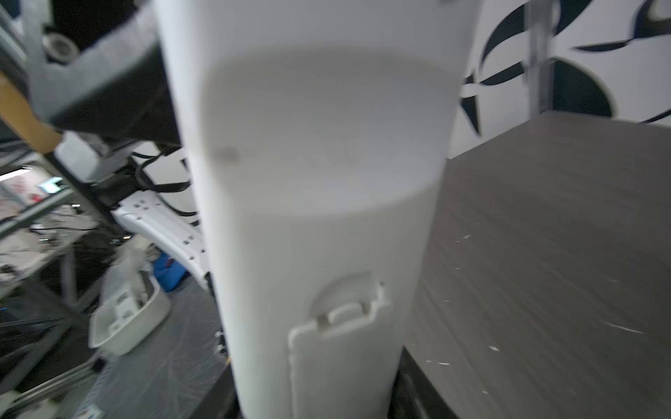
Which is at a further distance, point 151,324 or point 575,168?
point 151,324

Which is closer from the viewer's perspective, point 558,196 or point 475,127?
point 558,196

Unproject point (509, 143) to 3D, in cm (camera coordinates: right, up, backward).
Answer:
(41.7, 14.0, -51.5)

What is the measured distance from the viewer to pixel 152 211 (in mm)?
385

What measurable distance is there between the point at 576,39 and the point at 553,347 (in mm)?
609

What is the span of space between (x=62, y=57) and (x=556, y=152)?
638 millimetres

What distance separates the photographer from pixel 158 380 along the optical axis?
0.446 meters

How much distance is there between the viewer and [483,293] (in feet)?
1.018

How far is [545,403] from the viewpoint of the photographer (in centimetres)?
21.6

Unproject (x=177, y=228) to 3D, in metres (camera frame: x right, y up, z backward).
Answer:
(-0.230, -0.026, -0.379)

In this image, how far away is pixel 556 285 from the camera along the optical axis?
281 millimetres

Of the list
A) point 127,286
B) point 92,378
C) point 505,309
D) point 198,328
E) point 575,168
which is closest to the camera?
point 505,309

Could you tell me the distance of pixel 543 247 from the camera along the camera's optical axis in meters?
0.321

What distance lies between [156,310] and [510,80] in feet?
3.427

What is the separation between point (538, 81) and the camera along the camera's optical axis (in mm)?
577

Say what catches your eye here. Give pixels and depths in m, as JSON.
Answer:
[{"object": "latched battery cover", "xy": [340, 363], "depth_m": 0.056}]

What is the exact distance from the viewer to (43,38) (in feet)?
0.211

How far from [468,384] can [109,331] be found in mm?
793
